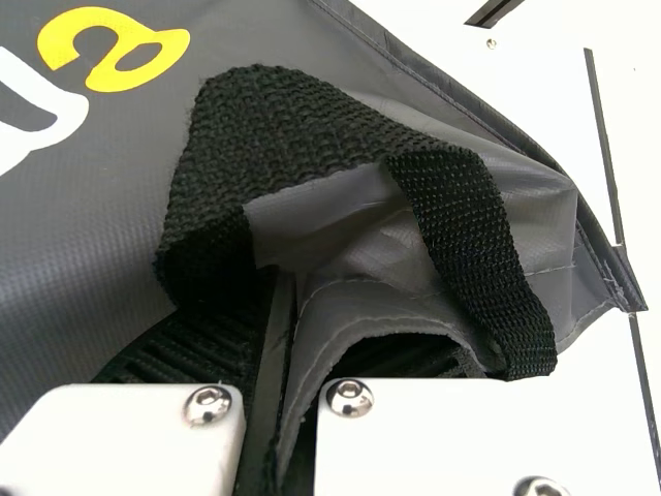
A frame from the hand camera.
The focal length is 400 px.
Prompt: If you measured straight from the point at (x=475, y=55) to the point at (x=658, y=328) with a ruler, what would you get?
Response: 405 millimetres

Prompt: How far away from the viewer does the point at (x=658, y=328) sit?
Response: 498 millimetres

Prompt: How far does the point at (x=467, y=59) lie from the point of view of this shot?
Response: 430 millimetres

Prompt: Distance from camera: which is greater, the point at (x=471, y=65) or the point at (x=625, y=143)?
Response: the point at (x=625, y=143)

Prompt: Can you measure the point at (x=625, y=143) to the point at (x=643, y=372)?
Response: 289 millimetres

